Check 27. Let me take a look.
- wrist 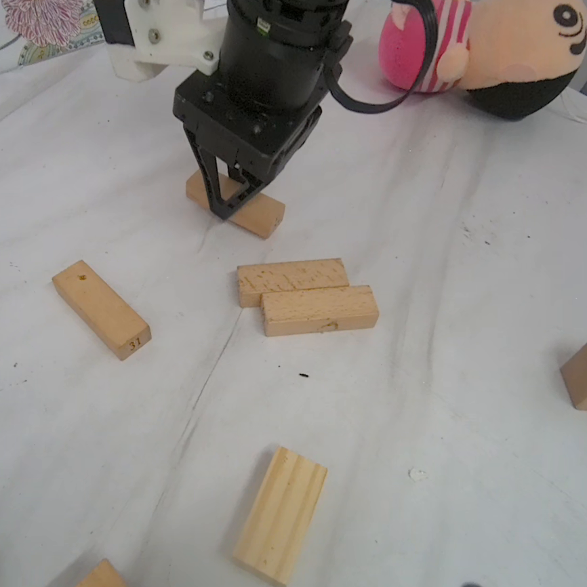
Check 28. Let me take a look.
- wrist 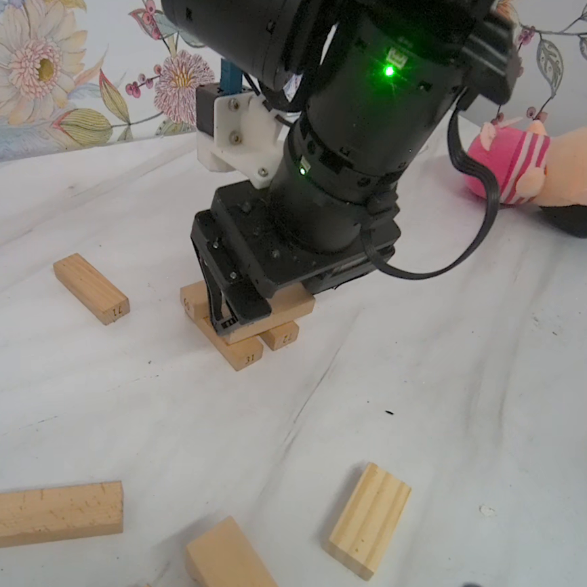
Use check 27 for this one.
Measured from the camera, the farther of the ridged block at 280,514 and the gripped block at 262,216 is the gripped block.
